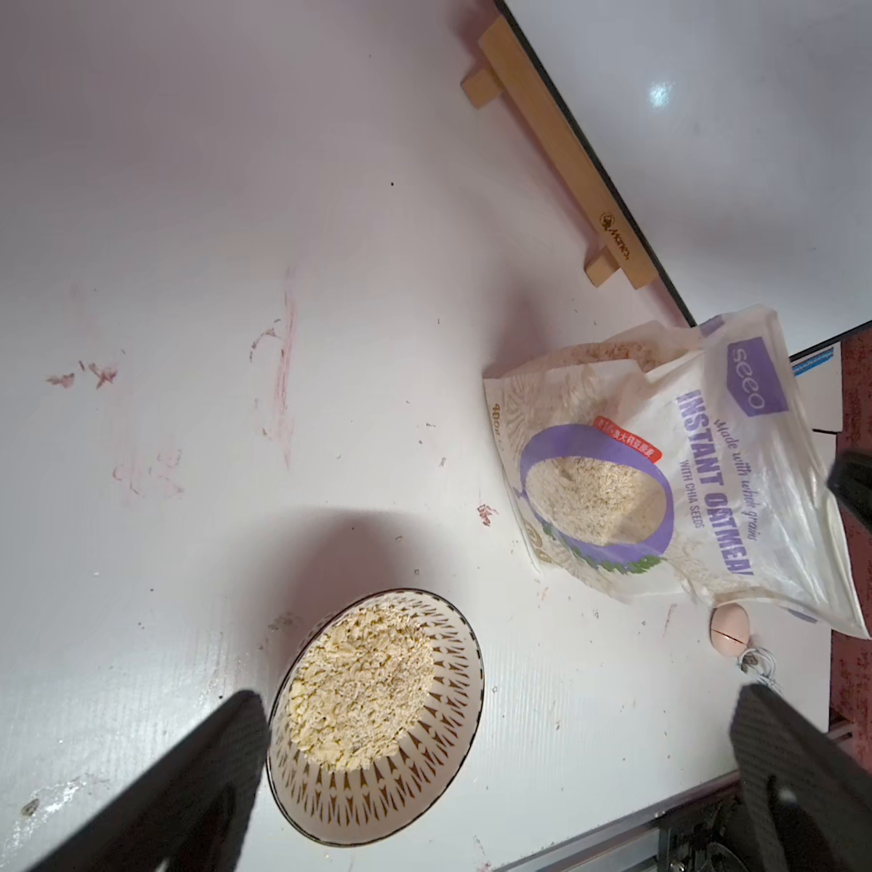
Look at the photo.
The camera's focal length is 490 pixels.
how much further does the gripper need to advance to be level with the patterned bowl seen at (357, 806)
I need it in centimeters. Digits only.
8.1
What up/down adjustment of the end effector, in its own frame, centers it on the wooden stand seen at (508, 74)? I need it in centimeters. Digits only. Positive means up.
13.9
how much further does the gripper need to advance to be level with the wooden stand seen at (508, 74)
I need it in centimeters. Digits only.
31.9
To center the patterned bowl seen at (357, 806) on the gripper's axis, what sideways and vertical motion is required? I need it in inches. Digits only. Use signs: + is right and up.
-2.9, -7.3
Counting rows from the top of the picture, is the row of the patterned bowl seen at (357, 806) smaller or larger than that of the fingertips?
larger
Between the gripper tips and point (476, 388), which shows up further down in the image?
the gripper tips
